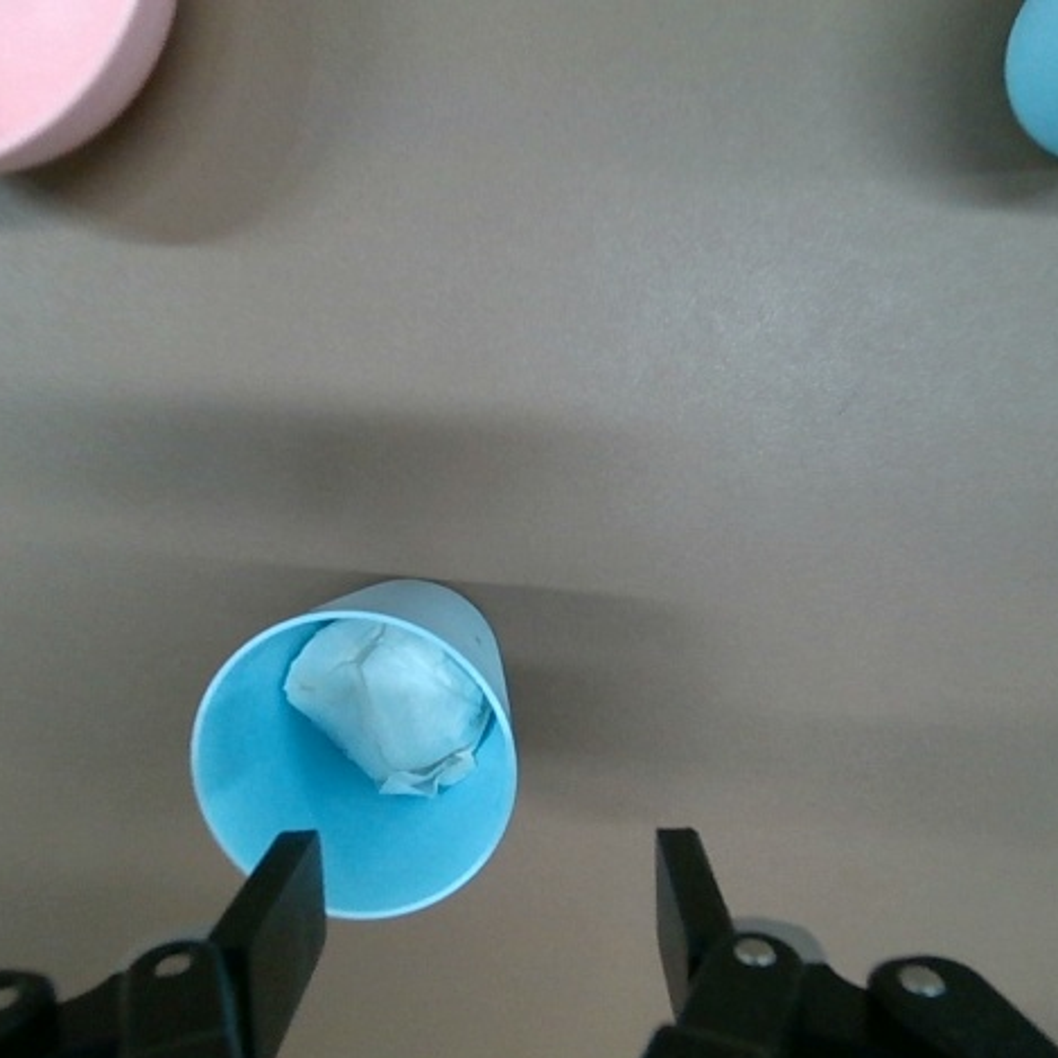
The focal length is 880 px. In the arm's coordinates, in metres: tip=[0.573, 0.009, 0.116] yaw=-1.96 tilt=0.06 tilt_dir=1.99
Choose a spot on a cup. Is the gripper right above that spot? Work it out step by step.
Cup: pixel (267, 777)
Going straight down, the gripper lands at: (525, 675)
Gap right in the image: about -0.066 m
Gap up in the image: about -0.012 m
Image right, in the arm's axes = (cos(yaw), sin(yaw)) = (cos(-1.96), sin(-1.96)) = (-0.379, -0.925)
Image up, in the arm's axes = (-sin(yaw), cos(yaw)) = (0.925, -0.379)
Move = gap right * image right + gap up * image up = -0.066 * (-0.379, -0.925) + (-0.012) * (0.925, -0.379) = (0.014, 0.066) m
Target = tip + move = (0.573, 0.009) + (0.014, 0.066) = (0.587, 0.075) m
Distance to move = sqrt(0.014^2 + 0.066^2) = 0.067 m
Lined up (within 0.02 m)? 0.067 >= 0.02, so no
